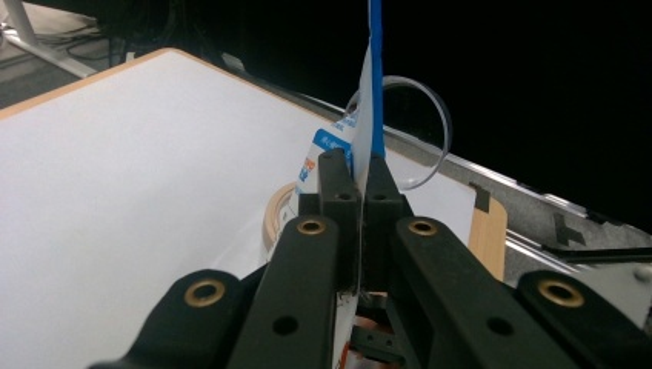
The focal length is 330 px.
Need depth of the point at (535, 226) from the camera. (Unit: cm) 135.5
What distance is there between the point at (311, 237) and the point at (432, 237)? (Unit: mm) 27
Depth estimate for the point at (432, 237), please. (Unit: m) 0.074
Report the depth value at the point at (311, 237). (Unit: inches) 2.9
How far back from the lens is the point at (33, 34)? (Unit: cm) 151.1
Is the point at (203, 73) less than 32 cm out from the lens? no
